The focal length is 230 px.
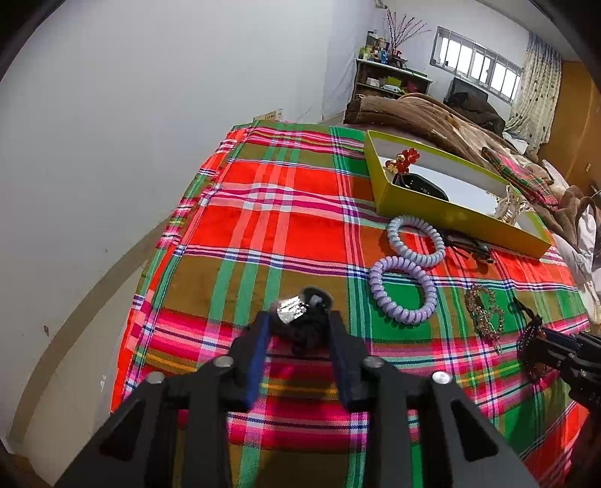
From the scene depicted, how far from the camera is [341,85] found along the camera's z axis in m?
1.541

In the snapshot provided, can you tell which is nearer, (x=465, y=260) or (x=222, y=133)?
(x=465, y=260)

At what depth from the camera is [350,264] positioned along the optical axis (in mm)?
157

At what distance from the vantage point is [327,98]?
57.76 inches

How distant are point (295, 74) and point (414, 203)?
1.296 meters

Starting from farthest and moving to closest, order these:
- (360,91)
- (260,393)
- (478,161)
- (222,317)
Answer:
(360,91)
(478,161)
(222,317)
(260,393)

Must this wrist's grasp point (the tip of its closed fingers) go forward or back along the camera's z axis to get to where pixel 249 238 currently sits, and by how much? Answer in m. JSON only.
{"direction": "forward", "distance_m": 0.032}

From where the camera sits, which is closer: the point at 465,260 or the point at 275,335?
the point at 275,335

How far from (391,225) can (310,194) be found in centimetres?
7.6

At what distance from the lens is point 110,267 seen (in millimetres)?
606

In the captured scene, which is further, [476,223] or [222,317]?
[476,223]

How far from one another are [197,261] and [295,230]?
0.075 metres

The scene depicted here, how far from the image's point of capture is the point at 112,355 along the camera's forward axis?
20.27 inches

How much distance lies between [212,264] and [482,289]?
21.5cm

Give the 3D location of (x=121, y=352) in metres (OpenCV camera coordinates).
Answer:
(-0.104, 0.056, 0.100)

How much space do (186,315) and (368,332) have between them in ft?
0.352

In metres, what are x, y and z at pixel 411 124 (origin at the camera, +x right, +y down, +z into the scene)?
(0.248, -0.291, 0.396)

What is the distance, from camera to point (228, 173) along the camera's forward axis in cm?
21.8

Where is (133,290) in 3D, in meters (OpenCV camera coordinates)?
(-0.583, 0.116, 0.671)

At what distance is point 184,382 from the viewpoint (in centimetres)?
6.6

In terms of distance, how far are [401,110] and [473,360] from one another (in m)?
0.538

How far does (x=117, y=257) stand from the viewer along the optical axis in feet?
2.050

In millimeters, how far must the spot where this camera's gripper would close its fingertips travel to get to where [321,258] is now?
47

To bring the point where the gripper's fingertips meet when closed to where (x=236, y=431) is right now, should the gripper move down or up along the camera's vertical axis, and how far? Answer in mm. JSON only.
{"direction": "down", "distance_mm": 49}

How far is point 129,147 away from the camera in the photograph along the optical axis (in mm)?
498

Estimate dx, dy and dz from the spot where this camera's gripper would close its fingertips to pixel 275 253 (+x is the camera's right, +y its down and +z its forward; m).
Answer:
(-0.014, -0.038, 0.026)

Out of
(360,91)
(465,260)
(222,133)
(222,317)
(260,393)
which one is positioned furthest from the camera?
(360,91)
